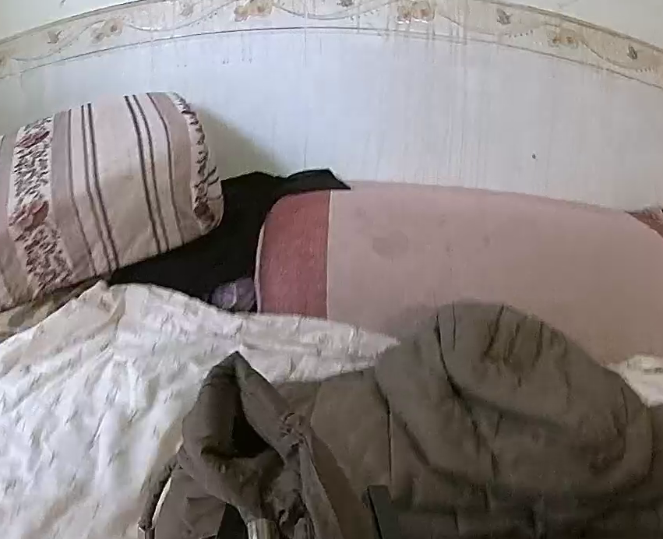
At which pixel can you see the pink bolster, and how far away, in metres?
(470, 261), 0.682 metres

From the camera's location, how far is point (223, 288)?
74.8 centimetres

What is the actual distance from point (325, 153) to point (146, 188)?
0.389 metres

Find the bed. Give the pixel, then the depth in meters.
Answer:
(2, 448), 0.419 meters

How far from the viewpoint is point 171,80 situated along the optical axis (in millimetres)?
871

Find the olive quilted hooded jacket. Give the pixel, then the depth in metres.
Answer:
[532,463], 0.340 metres

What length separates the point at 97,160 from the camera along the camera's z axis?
0.633 meters

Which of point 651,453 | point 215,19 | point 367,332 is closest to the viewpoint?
point 651,453

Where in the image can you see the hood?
(509, 385)

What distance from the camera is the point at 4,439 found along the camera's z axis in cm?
43.3

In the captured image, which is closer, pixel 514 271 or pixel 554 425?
pixel 554 425

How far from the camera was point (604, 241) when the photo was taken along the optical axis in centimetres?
72.1

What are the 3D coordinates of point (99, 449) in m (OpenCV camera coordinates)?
(-0.247, 0.180, 0.437)

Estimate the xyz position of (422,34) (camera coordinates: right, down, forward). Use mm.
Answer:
(175, -463, 841)

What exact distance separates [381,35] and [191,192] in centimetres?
48.6

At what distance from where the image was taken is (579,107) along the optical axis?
0.867 metres

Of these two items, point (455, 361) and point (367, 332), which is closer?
point (455, 361)

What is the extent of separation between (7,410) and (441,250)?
2.065ft

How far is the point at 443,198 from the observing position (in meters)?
0.809

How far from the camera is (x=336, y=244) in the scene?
2.285 feet

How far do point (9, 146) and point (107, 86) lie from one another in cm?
26.2

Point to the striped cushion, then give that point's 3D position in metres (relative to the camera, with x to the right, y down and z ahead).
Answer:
(18, 222), at (-0.436, -0.090, 0.575)

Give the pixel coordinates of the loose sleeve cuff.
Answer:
(228, 417)
